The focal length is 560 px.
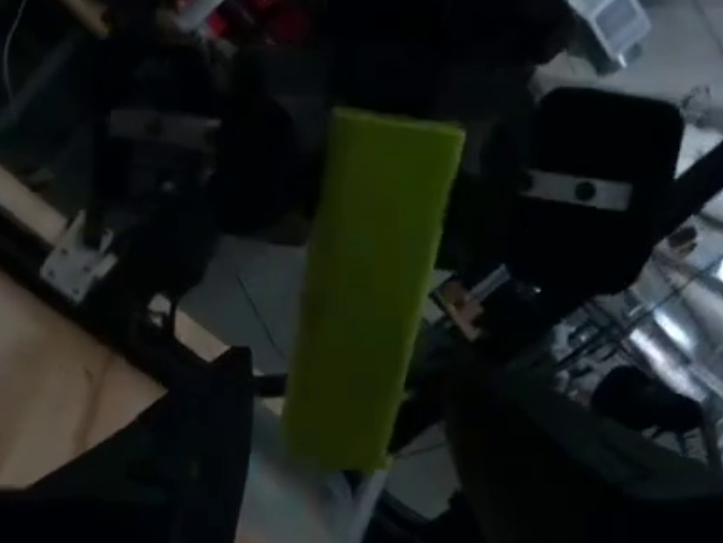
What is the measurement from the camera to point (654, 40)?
12.323 feet

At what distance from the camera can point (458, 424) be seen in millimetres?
96

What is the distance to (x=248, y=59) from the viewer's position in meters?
0.167

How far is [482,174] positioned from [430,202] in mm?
72

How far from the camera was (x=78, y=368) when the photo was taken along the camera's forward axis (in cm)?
50.8

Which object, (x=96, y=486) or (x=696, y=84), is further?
(x=696, y=84)

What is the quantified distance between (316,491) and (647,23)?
13.124 ft

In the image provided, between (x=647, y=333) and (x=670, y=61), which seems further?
(x=647, y=333)

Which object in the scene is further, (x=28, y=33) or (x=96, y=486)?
(x=28, y=33)

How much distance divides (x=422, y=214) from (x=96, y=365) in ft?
1.692

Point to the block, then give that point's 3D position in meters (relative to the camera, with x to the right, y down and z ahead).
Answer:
[370, 287], at (0.001, 0.003, 0.112)

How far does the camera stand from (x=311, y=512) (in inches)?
22.22

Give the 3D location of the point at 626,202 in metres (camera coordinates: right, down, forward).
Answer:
(0.085, -0.023, 0.193)

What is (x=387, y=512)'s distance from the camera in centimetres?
80.9

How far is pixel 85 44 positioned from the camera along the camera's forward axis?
96.86 inches

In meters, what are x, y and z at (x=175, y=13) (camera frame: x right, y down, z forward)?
(-0.780, -1.086, 2.276)

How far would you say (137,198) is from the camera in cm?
19.2

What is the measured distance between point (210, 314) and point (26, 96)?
4.578 ft
